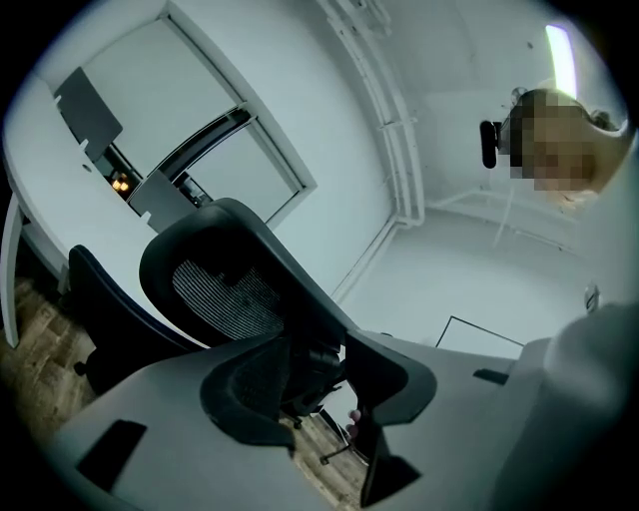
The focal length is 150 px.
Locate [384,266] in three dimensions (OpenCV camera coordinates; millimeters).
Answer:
(899, 131, 1968)

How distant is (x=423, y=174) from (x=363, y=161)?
1288 mm

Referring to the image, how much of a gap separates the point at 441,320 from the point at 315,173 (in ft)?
6.33

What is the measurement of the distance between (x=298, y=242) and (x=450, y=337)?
1.68m

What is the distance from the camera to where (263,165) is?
103.2cm

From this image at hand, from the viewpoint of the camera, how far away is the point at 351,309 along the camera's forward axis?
1805 millimetres

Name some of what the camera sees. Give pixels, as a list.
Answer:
- backrest [225,289]

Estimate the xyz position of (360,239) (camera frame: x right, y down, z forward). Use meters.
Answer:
(0.498, -0.219, 1.755)

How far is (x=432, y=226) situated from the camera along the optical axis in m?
1.99

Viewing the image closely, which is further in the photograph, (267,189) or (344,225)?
(344,225)

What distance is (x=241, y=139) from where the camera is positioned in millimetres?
864

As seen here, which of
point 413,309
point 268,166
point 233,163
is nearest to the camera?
point 233,163

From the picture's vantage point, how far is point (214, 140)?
0.76 metres

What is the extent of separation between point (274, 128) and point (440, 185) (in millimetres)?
2435

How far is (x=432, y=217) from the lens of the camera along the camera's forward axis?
207.4 cm

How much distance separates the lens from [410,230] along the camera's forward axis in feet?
6.97

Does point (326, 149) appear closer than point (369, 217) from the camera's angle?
Yes

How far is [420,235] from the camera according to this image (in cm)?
200.0
